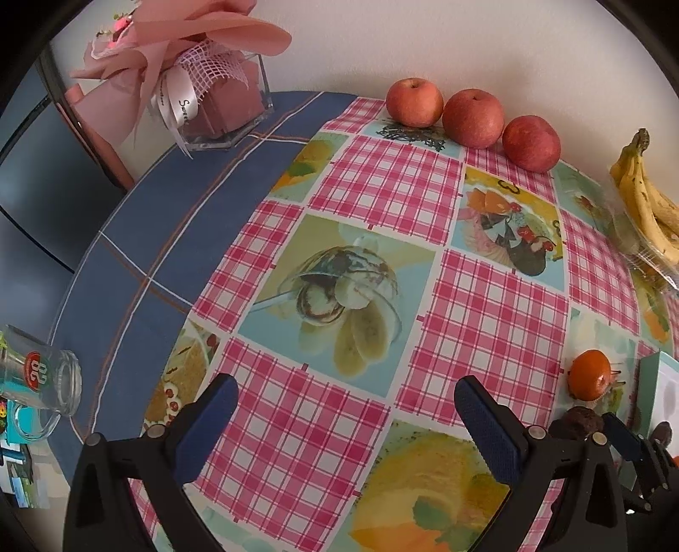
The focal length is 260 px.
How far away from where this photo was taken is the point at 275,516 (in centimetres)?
12.7

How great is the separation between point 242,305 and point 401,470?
0.539ft

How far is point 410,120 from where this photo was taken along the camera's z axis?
256 mm

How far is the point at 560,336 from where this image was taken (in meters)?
0.156

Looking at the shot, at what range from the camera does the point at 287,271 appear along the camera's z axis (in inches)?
7.83

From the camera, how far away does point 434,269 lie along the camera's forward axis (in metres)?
0.188

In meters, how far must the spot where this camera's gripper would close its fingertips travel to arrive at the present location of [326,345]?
0.045

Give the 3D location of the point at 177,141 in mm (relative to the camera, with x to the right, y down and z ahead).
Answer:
(-203, -192, 226)

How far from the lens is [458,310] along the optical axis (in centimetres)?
17.5

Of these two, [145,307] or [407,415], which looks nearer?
[407,415]

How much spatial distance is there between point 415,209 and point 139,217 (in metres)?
0.339

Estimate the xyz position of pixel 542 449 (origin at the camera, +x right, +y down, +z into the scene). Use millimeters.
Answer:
(61, 47, 53)

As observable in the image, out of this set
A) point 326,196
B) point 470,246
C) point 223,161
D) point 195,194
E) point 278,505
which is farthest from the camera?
point 223,161

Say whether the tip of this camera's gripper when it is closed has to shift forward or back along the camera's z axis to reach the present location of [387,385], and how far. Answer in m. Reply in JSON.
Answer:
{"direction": "forward", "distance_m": 0.030}

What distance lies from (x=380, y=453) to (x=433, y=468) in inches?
1.48

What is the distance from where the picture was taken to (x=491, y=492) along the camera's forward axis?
0.120 meters

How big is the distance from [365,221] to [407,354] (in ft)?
0.368

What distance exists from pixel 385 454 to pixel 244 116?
41.6 centimetres

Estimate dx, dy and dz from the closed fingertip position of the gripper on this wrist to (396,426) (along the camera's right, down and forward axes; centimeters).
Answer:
(3.4, 4.6, 1.8)

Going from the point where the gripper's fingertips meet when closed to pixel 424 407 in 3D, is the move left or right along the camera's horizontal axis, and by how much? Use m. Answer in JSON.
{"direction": "right", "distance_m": 0.052}

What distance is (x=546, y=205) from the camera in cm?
20.8

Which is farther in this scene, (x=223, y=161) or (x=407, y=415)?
(x=223, y=161)

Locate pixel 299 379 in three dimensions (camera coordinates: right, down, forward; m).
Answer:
(-0.029, 0.054, 0.166)

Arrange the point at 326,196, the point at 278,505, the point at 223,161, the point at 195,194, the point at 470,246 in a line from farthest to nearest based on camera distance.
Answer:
the point at 223,161 > the point at 195,194 > the point at 326,196 > the point at 470,246 > the point at 278,505

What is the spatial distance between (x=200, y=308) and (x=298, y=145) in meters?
0.215

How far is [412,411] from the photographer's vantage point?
152 millimetres

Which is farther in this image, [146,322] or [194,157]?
[194,157]
